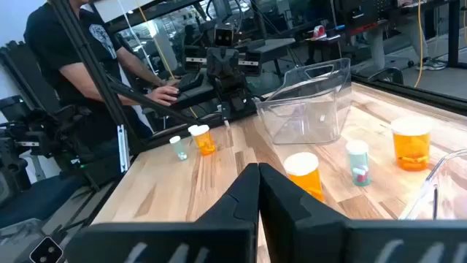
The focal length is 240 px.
Tell me how far into the scene the white cap located at column 300, row 164 sits, measured from the camera. Use centimetres. No need to be exact.
Answer:
32 cm.
is the white cap located at column 300, row 164 over 7 cm wide
Answer:
No.
